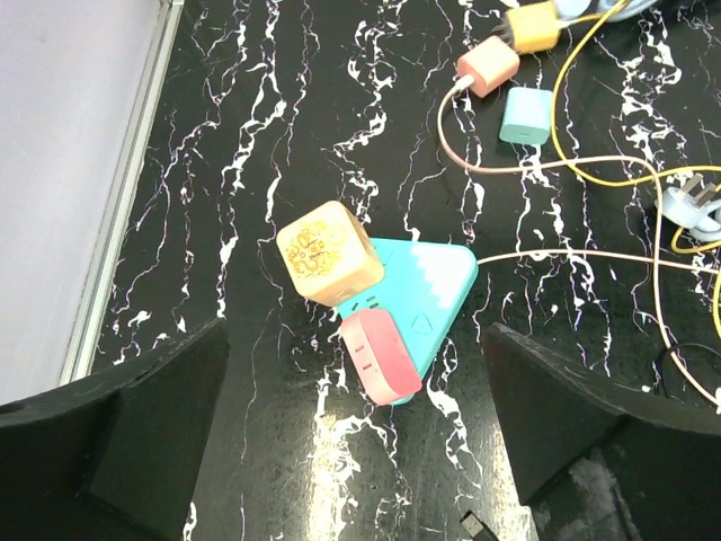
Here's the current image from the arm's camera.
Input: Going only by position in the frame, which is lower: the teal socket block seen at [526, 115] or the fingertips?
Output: the fingertips
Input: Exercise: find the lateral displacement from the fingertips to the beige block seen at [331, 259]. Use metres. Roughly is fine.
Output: left 0.02 metres
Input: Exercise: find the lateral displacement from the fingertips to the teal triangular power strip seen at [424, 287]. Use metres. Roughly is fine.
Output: right 0.05 metres
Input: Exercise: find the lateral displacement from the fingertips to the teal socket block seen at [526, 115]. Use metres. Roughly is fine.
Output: right 0.15 metres
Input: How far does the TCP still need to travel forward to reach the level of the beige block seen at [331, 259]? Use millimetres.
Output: 124 millimetres
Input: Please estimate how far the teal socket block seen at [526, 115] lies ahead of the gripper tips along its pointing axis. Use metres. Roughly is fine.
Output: 0.29 metres
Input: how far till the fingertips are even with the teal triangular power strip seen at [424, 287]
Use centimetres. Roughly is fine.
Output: 13 centimetres
